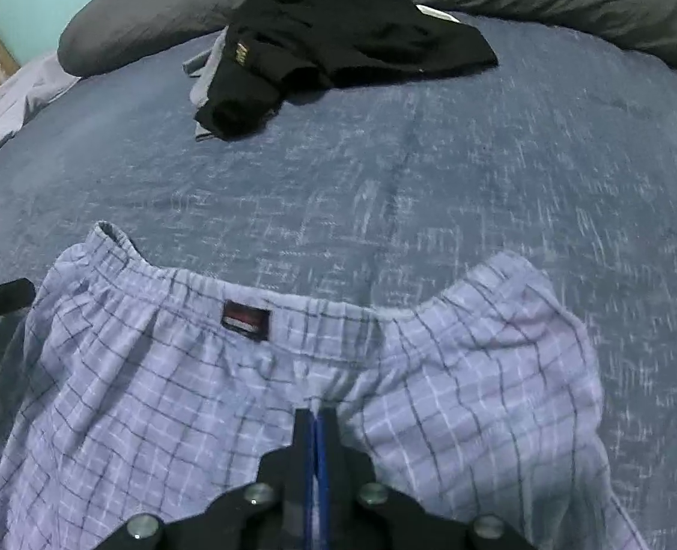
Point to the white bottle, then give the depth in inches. I don't see a white bottle.
